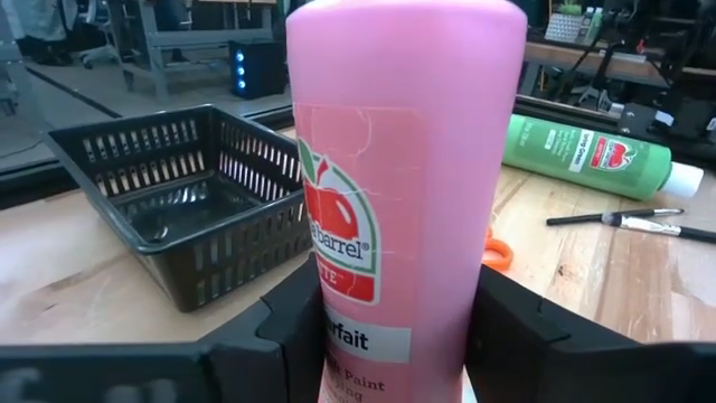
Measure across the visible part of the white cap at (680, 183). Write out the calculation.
Physical size ≈ 2.6 cm
Edge pixels: (676, 195), (688, 165)
Apparent size = √((688 − 676)² + (195 − 165)²) = 32 px
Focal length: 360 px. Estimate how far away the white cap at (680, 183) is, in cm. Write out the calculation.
Depth = focal length × physical size ÷ apparent size = 360 × 2.6 ÷ 32 = 29.2 cm
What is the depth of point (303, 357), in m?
0.068
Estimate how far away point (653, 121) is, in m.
0.437
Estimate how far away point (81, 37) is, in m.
3.093
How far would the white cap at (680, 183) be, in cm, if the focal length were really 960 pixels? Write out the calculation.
Depth = focal length × physical size ÷ apparent size = 960 × 2.6 ÷ 32 = 78.0 cm
